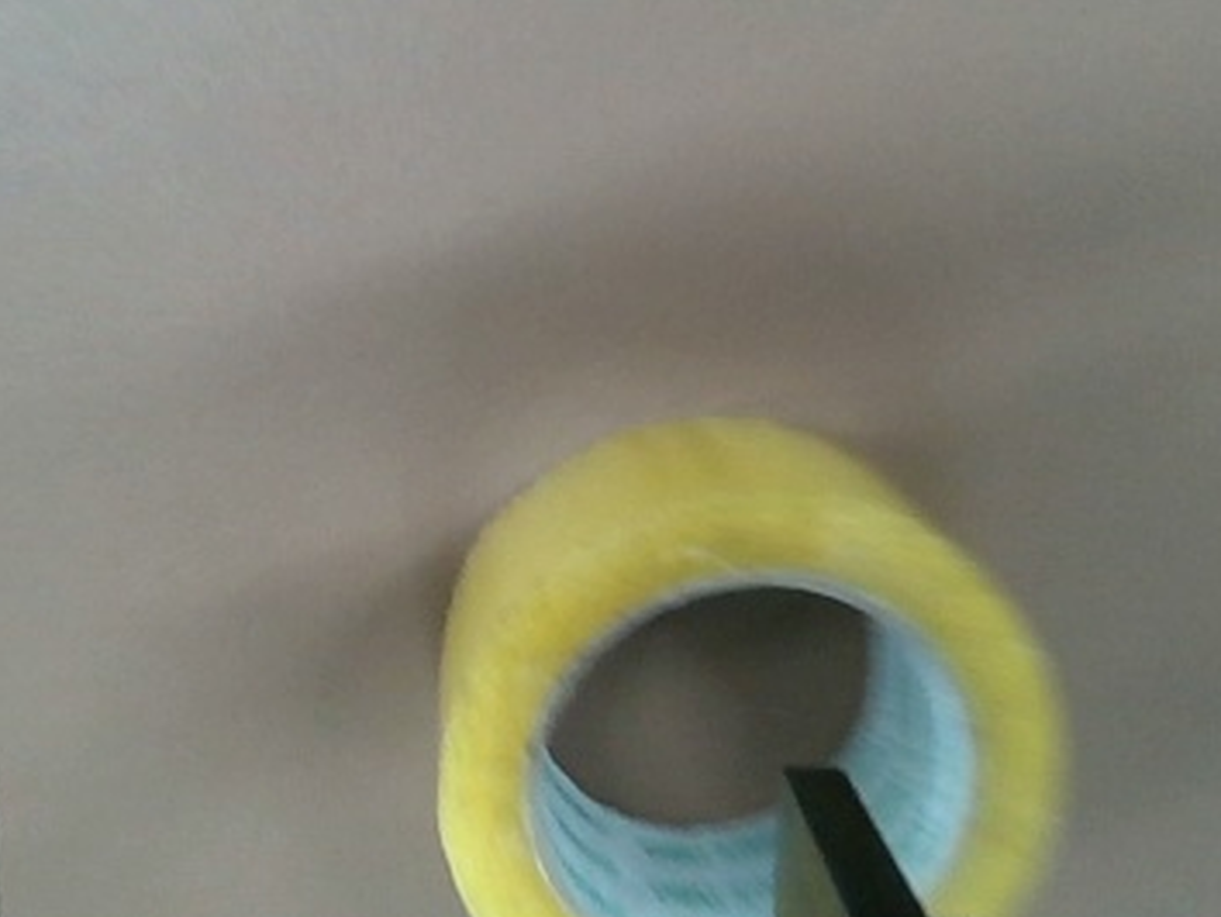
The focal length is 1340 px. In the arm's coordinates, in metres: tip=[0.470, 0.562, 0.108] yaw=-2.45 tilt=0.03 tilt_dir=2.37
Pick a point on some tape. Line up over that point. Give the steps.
Tape: at (746, 729)
Spot straight below the gripper: (428, 518)
Gap right in the image ≈ 0.066 m
Gap up in the image ≈ -0.046 m
Image right, in the arm's axes = (cos(yaw), sin(yaw)) = (cos(-2.45), sin(-2.45)) = (-0.770, -0.638)
Image up, in the arm's axes = (-sin(yaw), cos(yaw)) = (0.638, -0.770)
Move = gap right * image right + gap up * image up = 0.066 * (-0.770, -0.638) + (-0.046) * (0.638, -0.770) = (-0.080, -0.007) m
Target = tip + move = (0.470, 0.562) + (-0.080, -0.007) = (0.390, 0.555) m
Length of the move = sqrt((-0.080)^2 + (-0.007)^2) = 0.080 m
Lined up to begin with (within 0.02 m)? 0.080 >= 0.02, so no
